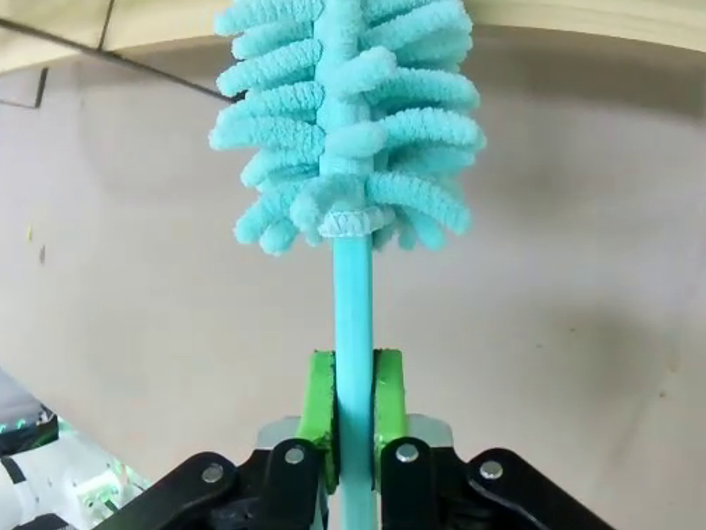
Query: How far away does the spot at (x=210, y=281) sit from the point where this was shot, in cm?
Result: 46.5
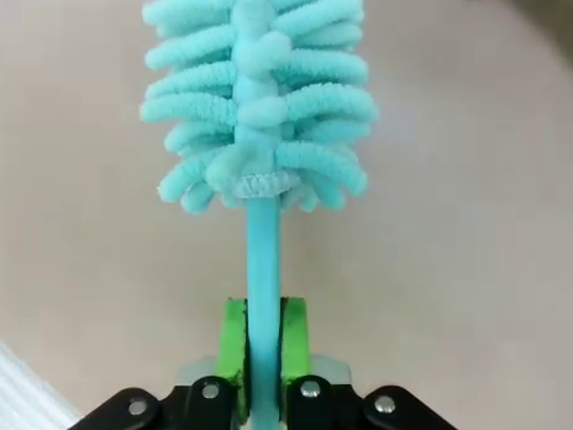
Query: How far away does the spot at (x=11, y=218) sit from the point where this was shot, in cm?
Result: 29.5
